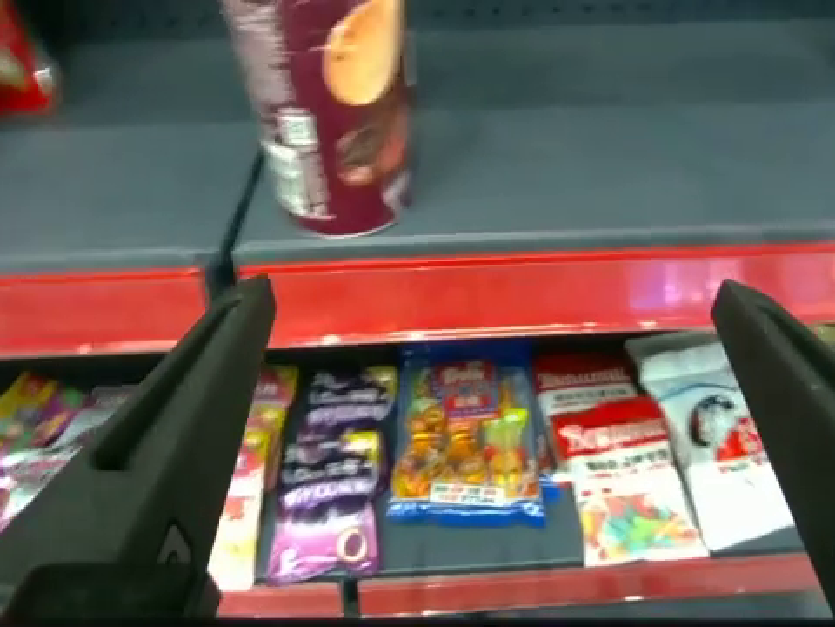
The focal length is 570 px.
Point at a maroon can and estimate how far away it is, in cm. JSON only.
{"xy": [319, 46], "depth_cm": 21.1}
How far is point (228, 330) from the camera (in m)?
0.105
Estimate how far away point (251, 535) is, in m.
0.587
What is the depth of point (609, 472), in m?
0.602
